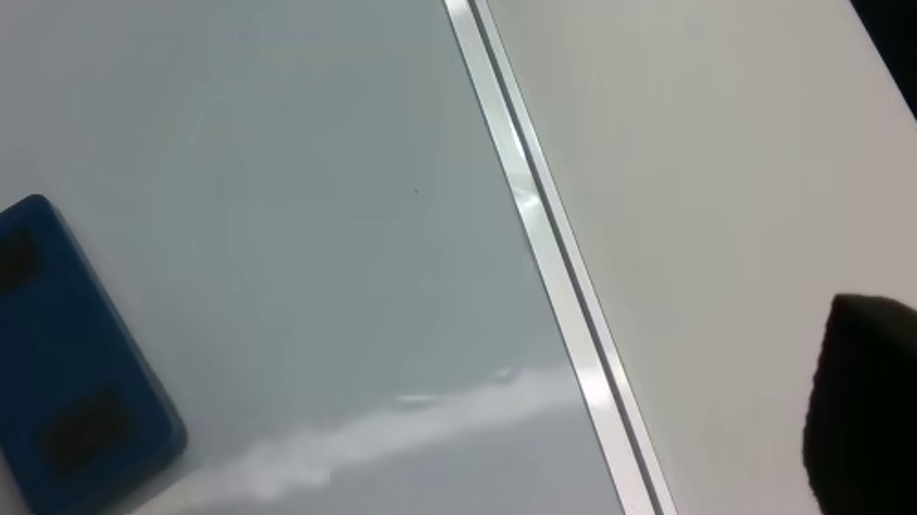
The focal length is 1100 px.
How far are the gripper fingertips from the eraser in cm? -> 29.8cm
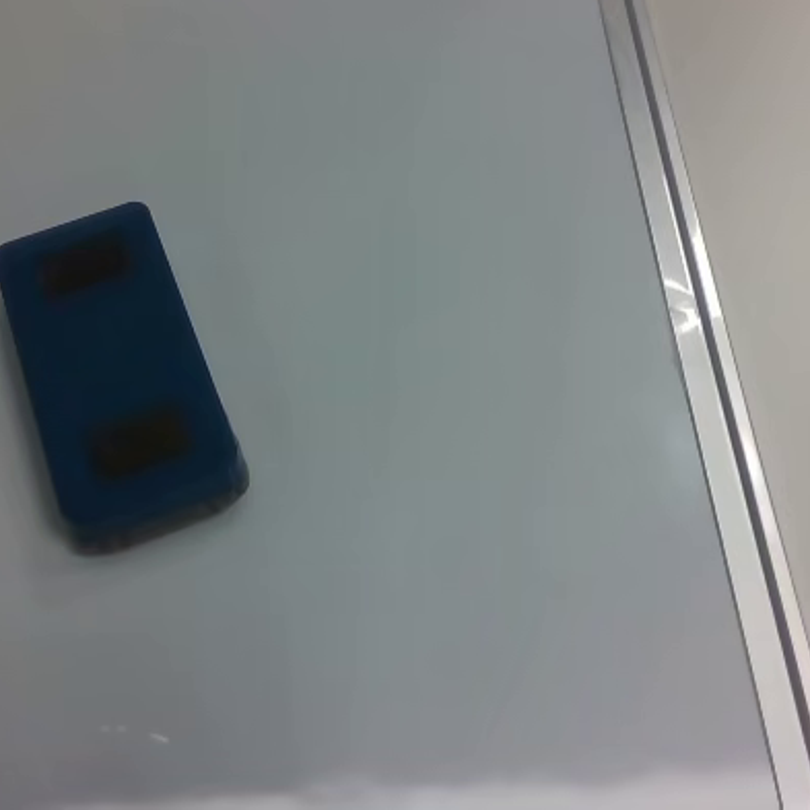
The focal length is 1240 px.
How far are the gripper fingertips from the board eraser in cm? -> 28.0cm
